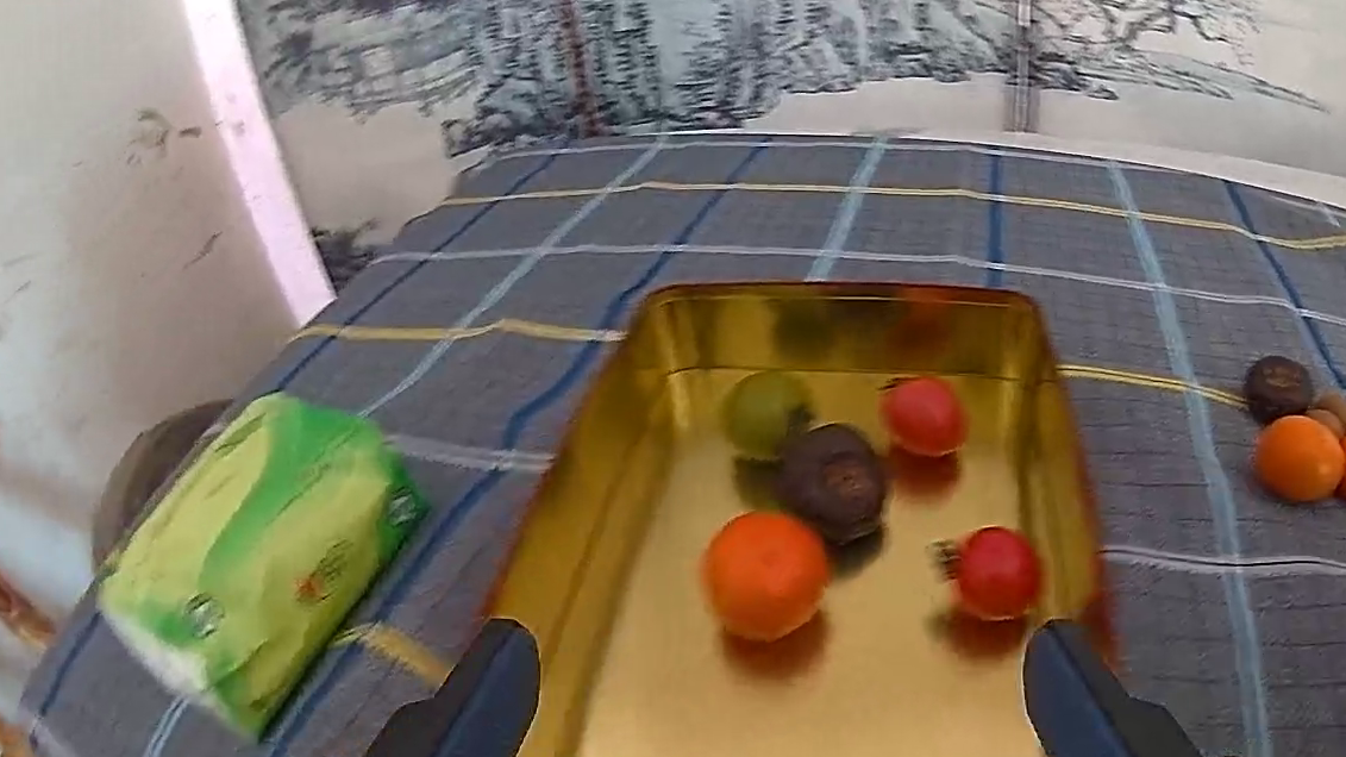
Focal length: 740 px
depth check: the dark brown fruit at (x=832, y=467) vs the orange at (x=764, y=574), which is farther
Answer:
The dark brown fruit
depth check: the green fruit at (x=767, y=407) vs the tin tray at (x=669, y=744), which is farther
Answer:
The green fruit
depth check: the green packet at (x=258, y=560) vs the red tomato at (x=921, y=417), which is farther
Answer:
The red tomato
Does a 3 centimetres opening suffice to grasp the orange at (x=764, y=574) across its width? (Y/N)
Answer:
N
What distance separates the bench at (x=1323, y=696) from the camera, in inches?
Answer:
7.5 inches
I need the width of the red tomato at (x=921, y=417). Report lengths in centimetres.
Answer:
3.2 centimetres
